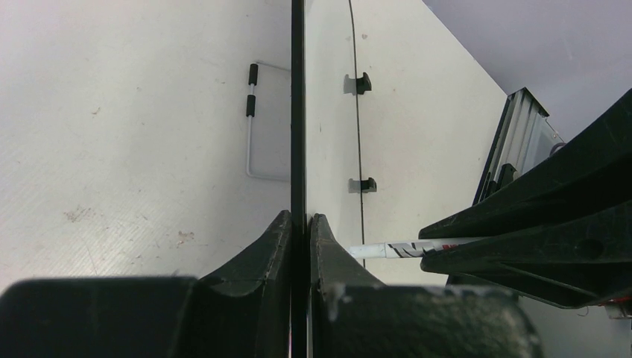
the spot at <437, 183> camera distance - 523 mm
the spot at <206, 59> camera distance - 383 mm
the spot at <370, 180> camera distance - 429 mm
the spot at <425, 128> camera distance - 533 mm
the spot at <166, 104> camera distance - 352 mm
